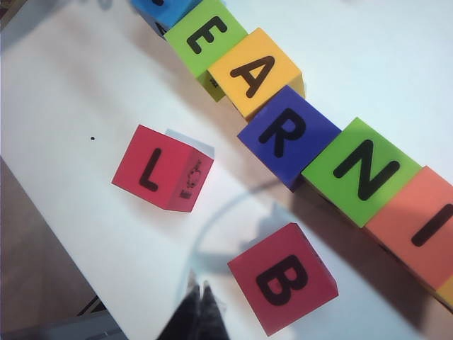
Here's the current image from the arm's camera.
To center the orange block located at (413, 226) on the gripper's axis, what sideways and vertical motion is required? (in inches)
Move 4.4 in right and 1.7 in down.
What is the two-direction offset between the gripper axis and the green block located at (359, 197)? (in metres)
It's 0.085 m right and 0.036 m down.
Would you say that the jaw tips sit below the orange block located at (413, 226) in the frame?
Yes.
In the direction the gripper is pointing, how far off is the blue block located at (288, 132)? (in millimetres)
Something like 135 mm.
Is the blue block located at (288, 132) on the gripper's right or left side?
The blue block located at (288, 132)? right.
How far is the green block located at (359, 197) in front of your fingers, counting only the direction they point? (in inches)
3.9 in in the pointing direction.
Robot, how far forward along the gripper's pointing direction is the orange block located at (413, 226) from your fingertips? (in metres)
Approx. 0.082 m.
